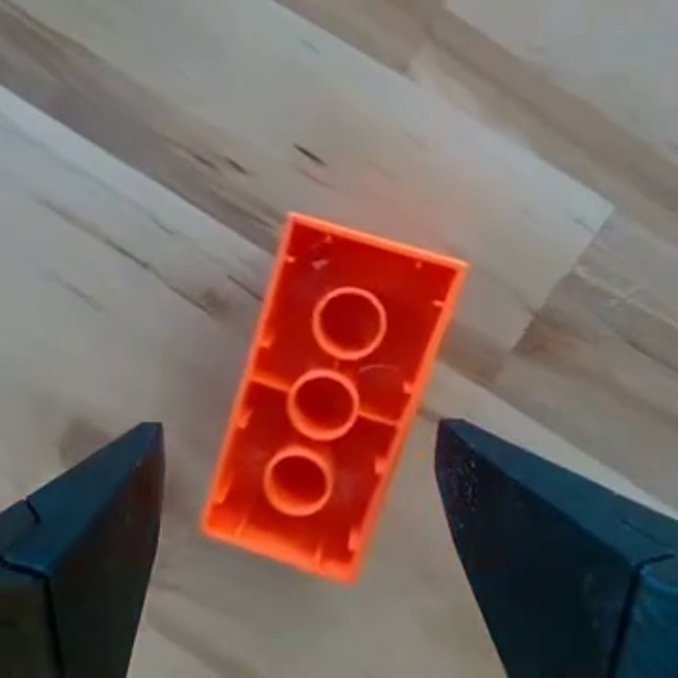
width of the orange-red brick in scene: 3.0 cm
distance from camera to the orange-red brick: 11.1 cm
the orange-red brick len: 6.2 cm
